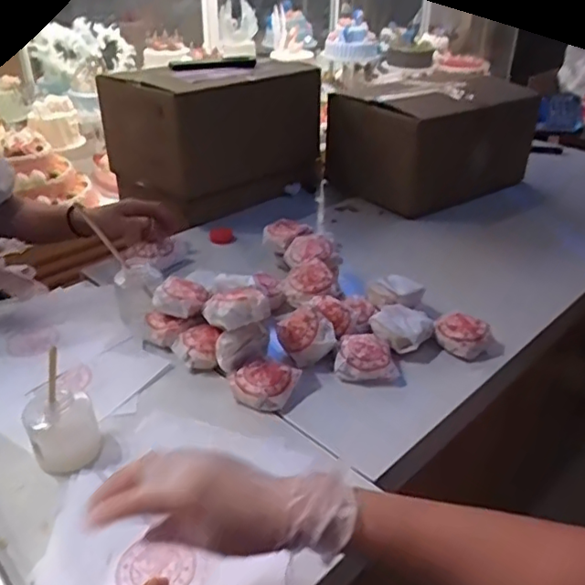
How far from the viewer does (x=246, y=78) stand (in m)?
1.053

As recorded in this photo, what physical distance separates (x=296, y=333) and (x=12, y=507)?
35.0 centimetres

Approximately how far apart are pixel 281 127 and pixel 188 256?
1.061ft

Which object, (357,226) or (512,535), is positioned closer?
(512,535)

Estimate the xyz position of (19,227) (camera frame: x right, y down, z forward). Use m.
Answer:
(-0.440, -0.105, 0.960)

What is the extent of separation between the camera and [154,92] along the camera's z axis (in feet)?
3.172

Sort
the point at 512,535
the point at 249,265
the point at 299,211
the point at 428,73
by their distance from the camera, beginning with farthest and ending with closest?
the point at 428,73 → the point at 299,211 → the point at 249,265 → the point at 512,535

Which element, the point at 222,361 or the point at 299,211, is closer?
the point at 222,361

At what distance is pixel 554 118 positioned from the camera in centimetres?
159.2

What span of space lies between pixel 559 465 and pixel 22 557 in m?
0.920

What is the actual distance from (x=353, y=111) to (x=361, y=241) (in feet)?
0.828

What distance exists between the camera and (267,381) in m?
0.670

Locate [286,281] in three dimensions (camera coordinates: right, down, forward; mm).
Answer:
(-8, -15, 826)

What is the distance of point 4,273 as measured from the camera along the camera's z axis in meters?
0.768

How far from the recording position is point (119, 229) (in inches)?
37.48

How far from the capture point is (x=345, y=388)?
2.277 feet

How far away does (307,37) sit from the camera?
245.1 centimetres

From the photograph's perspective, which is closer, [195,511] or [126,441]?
[195,511]

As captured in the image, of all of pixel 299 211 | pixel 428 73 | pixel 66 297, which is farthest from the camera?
pixel 428 73

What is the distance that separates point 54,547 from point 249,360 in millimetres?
282

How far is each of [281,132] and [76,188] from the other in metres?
0.862

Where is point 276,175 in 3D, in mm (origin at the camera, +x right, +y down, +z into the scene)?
(-31, -224, 1145)

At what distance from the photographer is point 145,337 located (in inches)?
30.36
